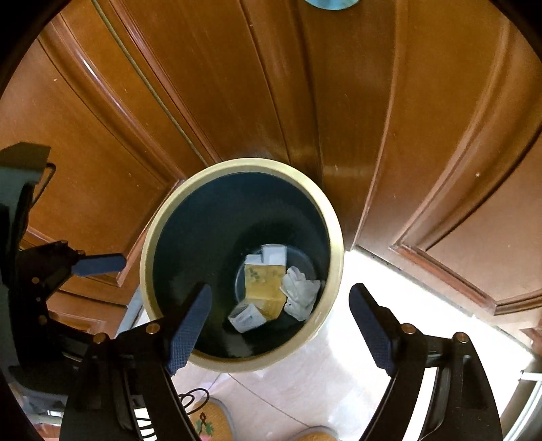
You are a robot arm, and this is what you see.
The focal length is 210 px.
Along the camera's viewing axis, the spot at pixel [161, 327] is 0.063 m out.
